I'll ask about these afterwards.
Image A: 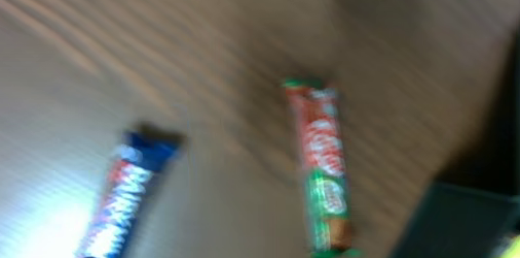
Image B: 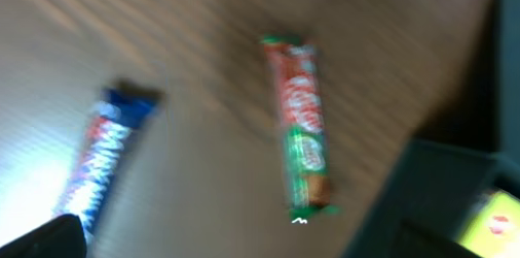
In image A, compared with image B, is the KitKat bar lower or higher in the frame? lower
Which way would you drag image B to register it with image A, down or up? down
